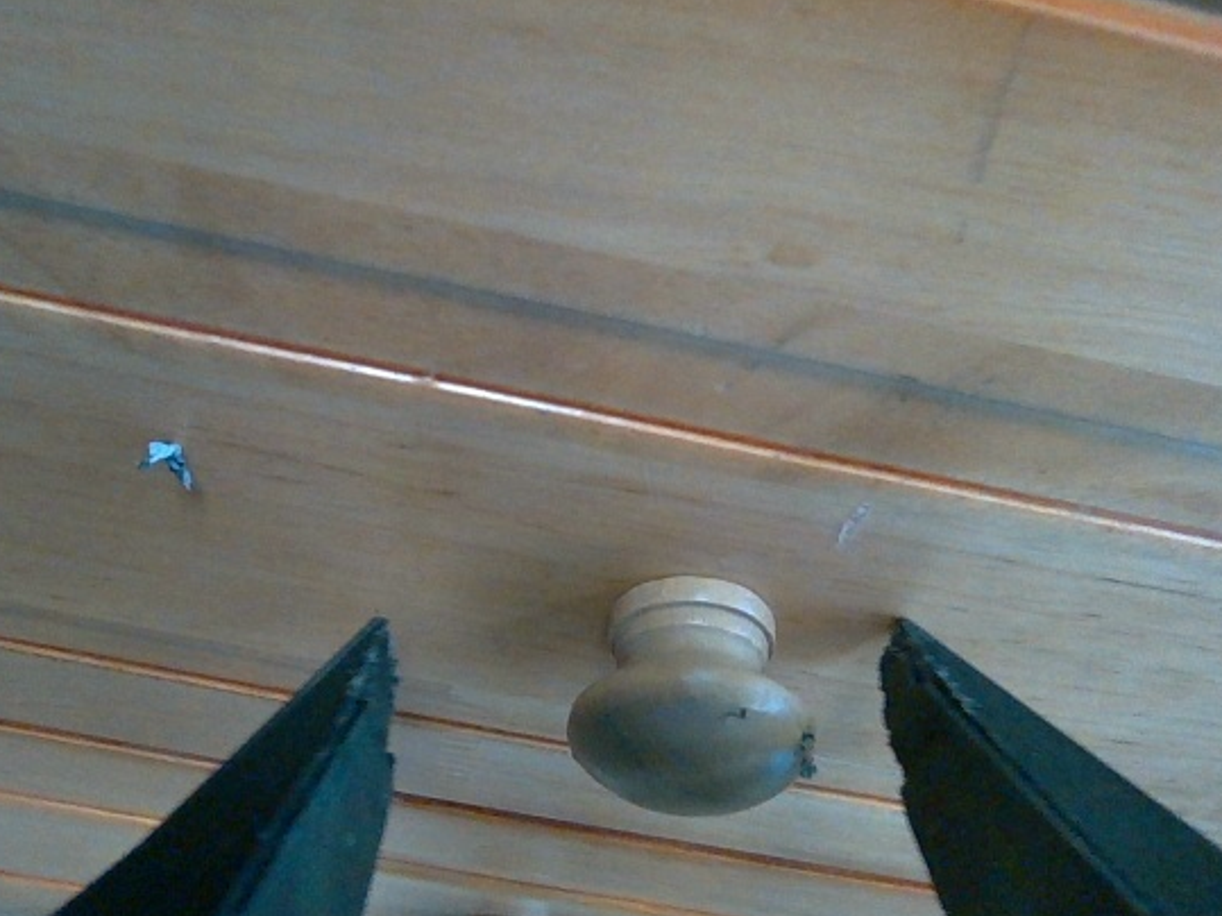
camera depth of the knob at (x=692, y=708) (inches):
3.4
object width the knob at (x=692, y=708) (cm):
2.2
